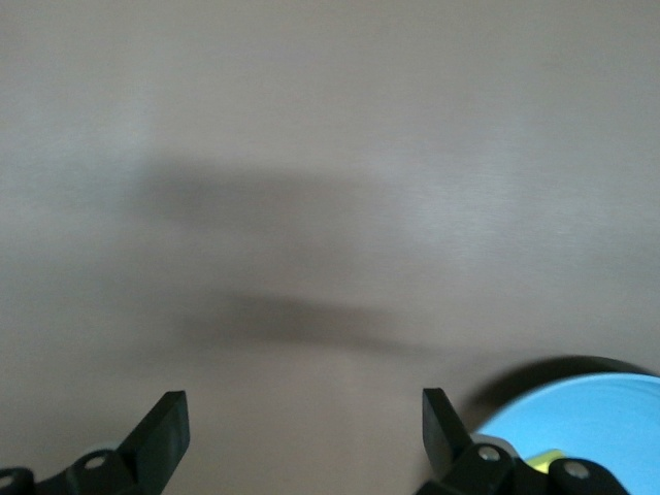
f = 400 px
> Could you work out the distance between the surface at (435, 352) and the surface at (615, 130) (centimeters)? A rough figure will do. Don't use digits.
seventeen centimetres
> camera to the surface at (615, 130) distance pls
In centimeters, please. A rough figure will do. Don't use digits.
twenty-three centimetres
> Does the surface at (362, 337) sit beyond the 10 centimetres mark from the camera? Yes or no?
yes
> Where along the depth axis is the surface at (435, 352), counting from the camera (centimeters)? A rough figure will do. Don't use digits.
twenty-five centimetres
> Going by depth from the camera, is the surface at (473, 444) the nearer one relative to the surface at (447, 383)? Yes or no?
yes
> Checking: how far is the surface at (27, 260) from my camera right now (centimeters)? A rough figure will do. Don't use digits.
twenty-six centimetres
